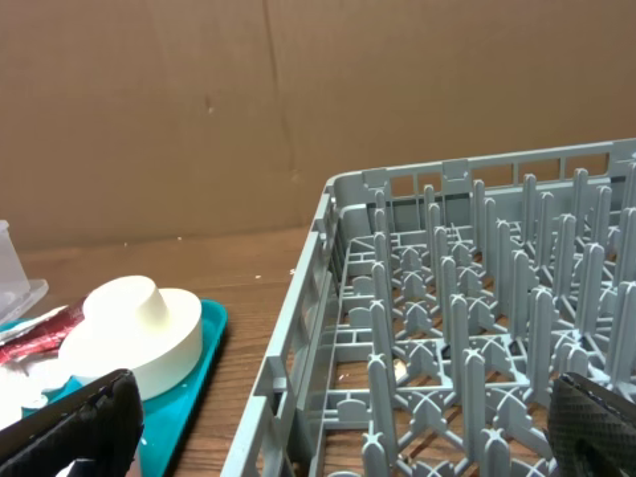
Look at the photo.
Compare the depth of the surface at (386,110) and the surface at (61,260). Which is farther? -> surface at (61,260)
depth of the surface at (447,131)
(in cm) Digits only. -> 56.6
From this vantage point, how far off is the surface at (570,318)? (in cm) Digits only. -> 35.2
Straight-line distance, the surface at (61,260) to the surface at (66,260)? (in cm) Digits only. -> 1.1
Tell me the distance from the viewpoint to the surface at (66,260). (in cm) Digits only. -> 69.9
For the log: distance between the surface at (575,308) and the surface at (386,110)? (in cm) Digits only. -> 33.6
